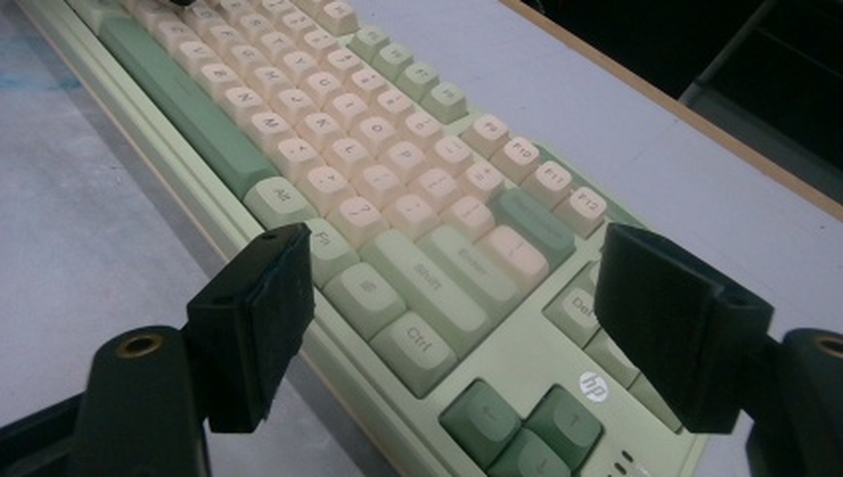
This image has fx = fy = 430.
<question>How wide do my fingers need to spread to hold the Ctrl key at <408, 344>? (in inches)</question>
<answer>Roughly 0.8 inches.</answer>
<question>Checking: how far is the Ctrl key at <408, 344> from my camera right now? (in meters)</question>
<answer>The camera is 0.130 meters from the Ctrl key at <408, 344>.</answer>
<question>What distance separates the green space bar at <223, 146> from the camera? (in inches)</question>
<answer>Around 6.4 inches.</answer>
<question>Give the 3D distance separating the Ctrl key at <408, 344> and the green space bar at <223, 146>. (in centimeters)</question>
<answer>Somewhere around 10.2 centimeters.</answer>
